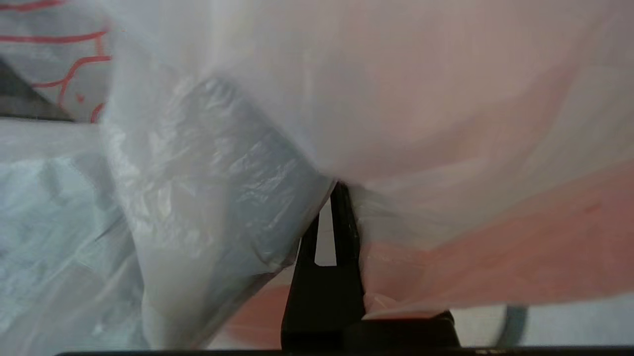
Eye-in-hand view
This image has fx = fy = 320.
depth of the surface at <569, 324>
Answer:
approximately 31.7 cm
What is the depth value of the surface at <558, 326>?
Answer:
approximately 31.7 cm
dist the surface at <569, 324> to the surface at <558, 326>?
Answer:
approximately 1.1 cm
